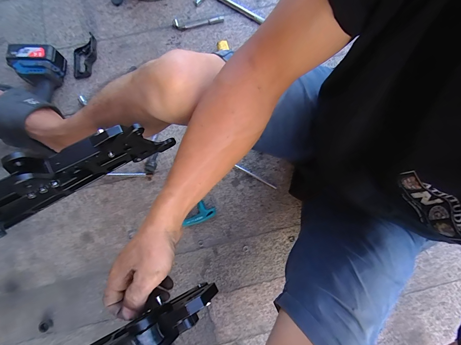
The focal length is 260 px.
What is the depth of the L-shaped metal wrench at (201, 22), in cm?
72.4
